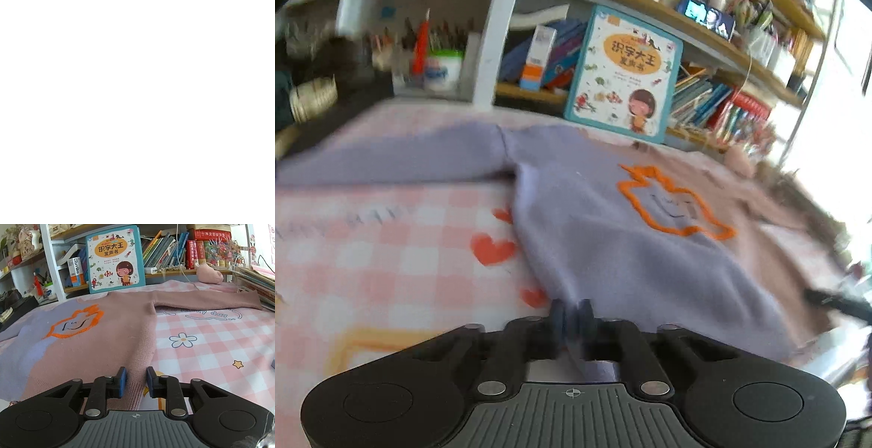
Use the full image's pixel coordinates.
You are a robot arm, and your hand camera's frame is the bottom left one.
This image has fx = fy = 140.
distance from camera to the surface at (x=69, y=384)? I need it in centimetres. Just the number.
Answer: 8.1
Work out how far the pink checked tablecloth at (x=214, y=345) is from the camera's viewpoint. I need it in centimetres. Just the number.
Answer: 19.5
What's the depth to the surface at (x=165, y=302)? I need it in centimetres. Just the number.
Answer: 33.8
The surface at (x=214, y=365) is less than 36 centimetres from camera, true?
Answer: Yes
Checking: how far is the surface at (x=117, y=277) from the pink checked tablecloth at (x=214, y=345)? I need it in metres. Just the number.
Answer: 0.494
